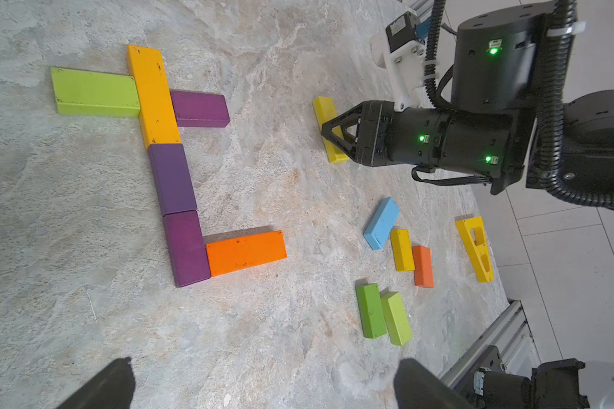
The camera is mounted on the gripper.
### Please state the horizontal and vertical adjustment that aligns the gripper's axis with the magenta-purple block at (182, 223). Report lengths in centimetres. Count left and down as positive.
(7.2, 2.7)

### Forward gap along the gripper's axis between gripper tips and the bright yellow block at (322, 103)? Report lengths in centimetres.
33.8

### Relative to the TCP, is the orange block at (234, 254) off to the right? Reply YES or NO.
NO

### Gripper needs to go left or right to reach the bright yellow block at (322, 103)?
right

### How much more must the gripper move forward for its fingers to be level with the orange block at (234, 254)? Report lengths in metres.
0.149

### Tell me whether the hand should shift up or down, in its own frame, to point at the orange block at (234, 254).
down

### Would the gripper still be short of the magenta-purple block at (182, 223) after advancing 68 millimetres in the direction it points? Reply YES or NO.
YES

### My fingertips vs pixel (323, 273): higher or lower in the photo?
lower

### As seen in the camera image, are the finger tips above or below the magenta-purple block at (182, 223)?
below

